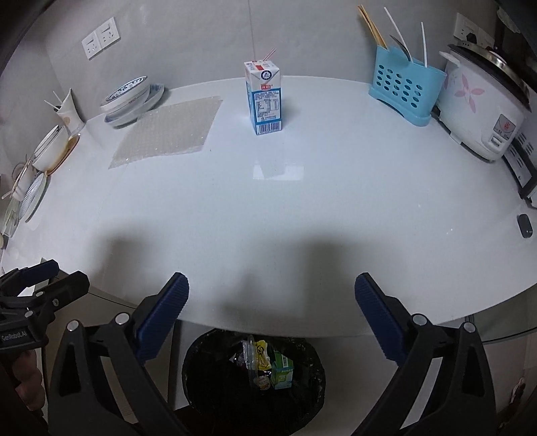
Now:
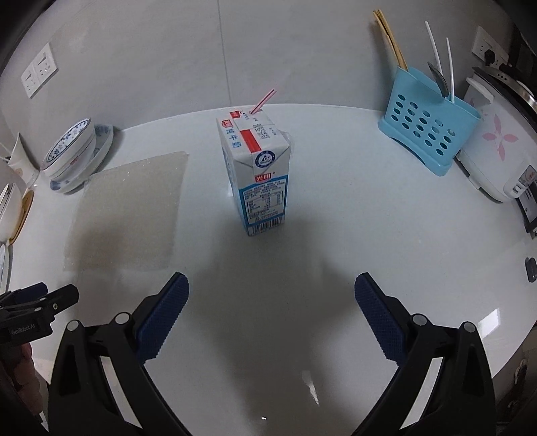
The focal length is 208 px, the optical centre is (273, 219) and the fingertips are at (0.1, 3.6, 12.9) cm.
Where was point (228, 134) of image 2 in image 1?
[249, 66]
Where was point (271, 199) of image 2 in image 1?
[271, 104]
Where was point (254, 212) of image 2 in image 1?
[260, 111]
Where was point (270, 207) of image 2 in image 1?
[271, 110]
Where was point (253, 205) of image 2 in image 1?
[259, 106]
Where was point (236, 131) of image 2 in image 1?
[253, 65]
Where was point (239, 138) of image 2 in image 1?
[254, 67]
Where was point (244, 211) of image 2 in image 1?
[254, 111]
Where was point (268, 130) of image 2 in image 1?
[270, 65]
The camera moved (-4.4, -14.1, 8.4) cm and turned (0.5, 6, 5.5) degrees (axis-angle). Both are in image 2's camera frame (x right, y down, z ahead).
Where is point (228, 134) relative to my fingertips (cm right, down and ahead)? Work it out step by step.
Match in image 1: (249, 66)
Lens distortion: too large to triangulate
Depth by eye ≈ 14.0 cm
Right of the camera ≈ -3.3 cm
Down from the camera ≈ -6.2 cm
From the fingertips = (right, down, depth) - fingertips = (-3.3, -6.2, 14.0) - (0.1, 3.6, 12.9) = (-3.4, -9.8, 1.1) cm
Would closing now pinch that exact spot? no
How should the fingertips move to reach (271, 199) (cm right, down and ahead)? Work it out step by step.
Match in image 1: (271, 104)
Lens distortion: too large to triangulate
Depth by eye ≈ 17.8 cm
Right of the camera = (x - centre x) * depth / focal length = (271 - 273) * 17.8 / 208 = -0.2 cm
Down from the camera = (y - centre y) * depth / focal length = (199 - 219) * 17.8 / 208 = -1.7 cm
From the fingertips = (right, down, depth) - fingertips = (-0.2, -1.7, 17.8) - (0.1, 3.6, 12.9) = (-0.3, -5.3, 4.9) cm
Would closing now pinch that exact spot? no
